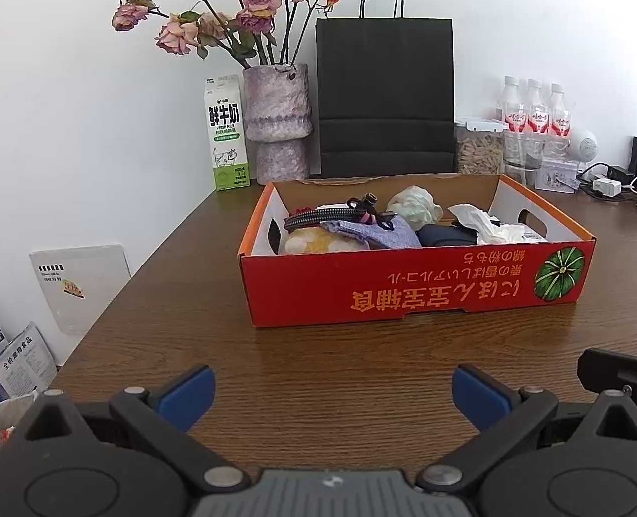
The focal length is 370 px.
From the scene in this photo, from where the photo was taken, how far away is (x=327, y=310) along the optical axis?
0.31 m

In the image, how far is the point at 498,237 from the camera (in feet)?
0.99

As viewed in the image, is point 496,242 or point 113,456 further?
point 496,242

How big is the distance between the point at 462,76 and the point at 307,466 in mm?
783

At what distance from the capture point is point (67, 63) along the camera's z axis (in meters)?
0.71

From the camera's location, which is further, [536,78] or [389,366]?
[536,78]

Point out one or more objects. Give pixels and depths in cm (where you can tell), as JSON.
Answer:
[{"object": "box", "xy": [413, 286], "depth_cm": 30.2}, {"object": "black paper bag", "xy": [385, 96], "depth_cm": 63.8}, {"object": "purple cloth", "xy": [378, 234], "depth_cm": 33.0}, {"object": "braided cable", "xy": [325, 216]}, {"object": "pale crumpled wad", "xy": [415, 201], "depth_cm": 44.4}]

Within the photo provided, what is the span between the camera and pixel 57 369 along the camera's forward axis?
47.00 inches

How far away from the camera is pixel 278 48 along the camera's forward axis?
63.1cm

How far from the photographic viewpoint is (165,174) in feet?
2.78

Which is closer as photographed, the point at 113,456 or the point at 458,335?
the point at 113,456

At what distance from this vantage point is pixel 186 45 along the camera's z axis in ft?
1.71

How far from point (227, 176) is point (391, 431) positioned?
25.02 inches

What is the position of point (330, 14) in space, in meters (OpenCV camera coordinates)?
(0.020, -0.508, 0.658)

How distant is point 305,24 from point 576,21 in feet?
2.09

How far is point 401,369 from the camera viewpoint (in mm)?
268

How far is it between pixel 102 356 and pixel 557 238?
47.9 centimetres

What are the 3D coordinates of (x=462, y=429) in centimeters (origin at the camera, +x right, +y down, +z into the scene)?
(9.3, 11.1, 21.1)
